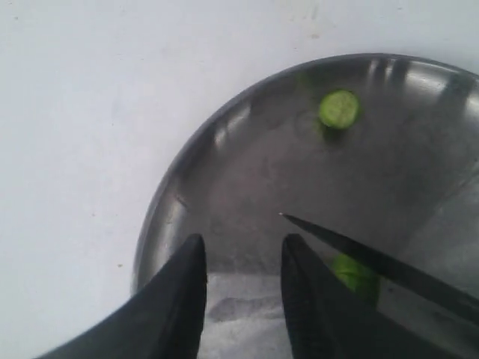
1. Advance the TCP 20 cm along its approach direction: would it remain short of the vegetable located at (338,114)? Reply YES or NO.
NO
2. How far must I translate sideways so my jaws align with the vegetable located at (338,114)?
Something like 5.5 cm to the right.
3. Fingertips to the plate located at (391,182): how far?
Distance is 12.7 cm.
